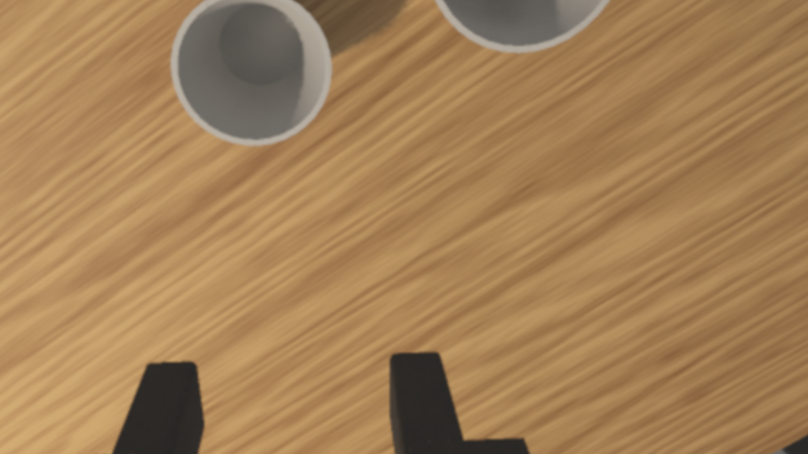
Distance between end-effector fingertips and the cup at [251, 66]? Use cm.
24 cm

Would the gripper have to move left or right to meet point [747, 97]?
Right

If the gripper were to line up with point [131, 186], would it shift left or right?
Left

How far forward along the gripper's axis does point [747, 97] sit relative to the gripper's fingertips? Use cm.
26 cm

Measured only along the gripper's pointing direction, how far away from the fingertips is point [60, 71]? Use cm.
24 cm

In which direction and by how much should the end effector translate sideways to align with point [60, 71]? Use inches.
6 in left

